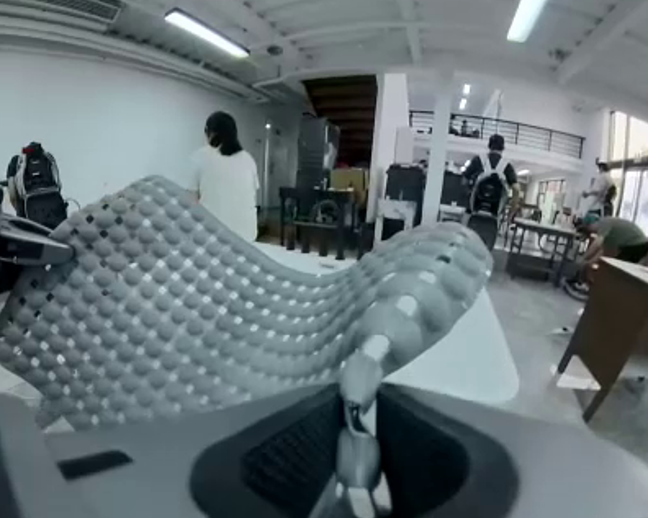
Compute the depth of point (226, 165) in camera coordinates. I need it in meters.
1.20 metres.

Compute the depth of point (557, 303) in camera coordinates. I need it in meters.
1.94 metres.

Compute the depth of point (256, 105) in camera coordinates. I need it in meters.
4.38 metres.

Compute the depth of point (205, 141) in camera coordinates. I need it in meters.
3.72 metres.

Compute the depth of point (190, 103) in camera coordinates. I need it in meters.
3.30 metres.

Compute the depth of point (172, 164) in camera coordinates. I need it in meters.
3.36 metres.

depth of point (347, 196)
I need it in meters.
3.23 metres.

